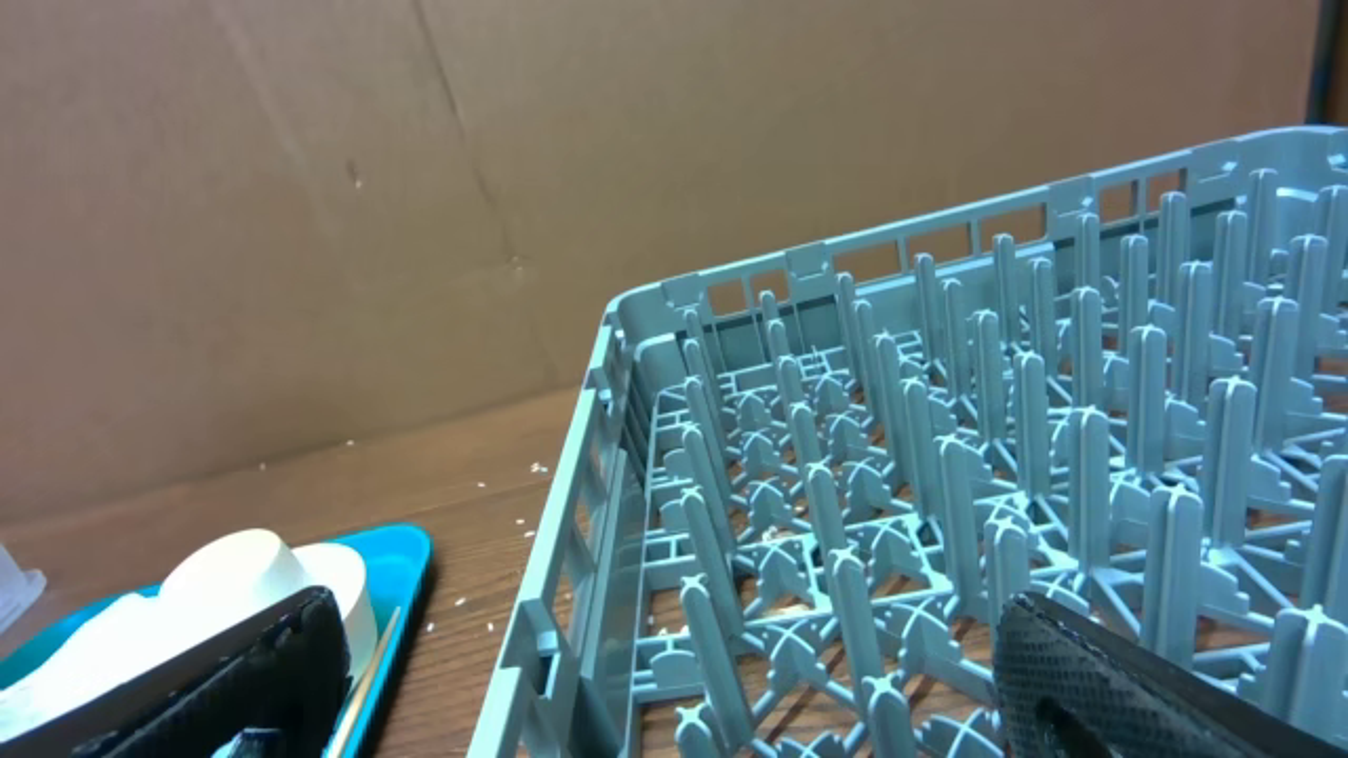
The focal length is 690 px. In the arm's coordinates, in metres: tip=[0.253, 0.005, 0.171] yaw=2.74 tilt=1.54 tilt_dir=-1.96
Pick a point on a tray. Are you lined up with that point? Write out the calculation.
Tray: pixel (397, 559)
Spot straight below the gripper: below the image
Gap right in the image ≈ -0.241 m
Gap up in the image ≈ 0.284 m
Image right, in the arm's axes = (cos(yaw), sin(yaw)) = (cos(2.74), sin(2.74)) = (-0.920, 0.391)
Image up, in the arm's axes = (-sin(yaw), cos(yaw)) = (-0.391, -0.920)
Move = gap right × image right + gap up × image up = -0.241 × (-0.920, 0.391) + 0.284 × (-0.391, -0.920) = (0.111, -0.356) m
Target = tip + move = (0.253, 0.005) + (0.111, -0.356) = (0.364, -0.351) m
Length of the move = √(0.111² + (-0.356)²) = 0.373 m
Lined up (within 0.02 m)? 0.373 ≥ 0.02, so no
